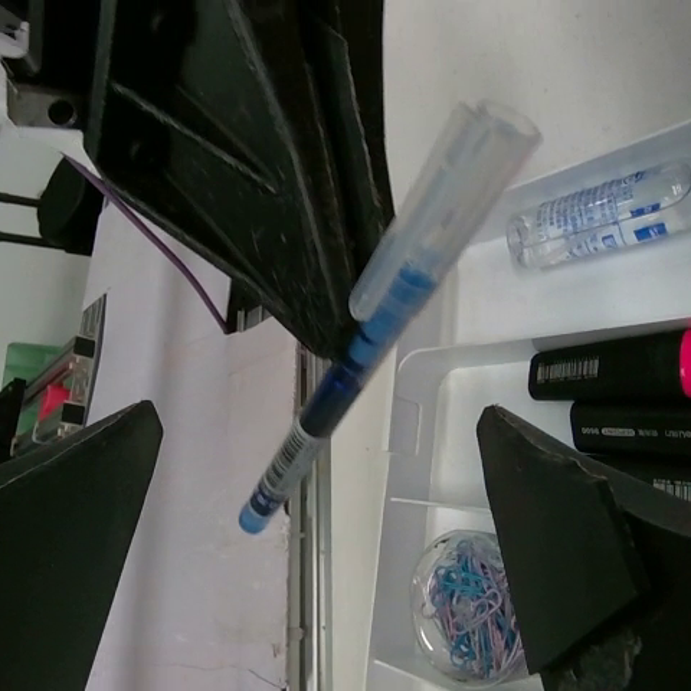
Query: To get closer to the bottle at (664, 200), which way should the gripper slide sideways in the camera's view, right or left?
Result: Right.
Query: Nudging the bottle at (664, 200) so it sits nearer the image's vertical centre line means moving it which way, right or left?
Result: Left.
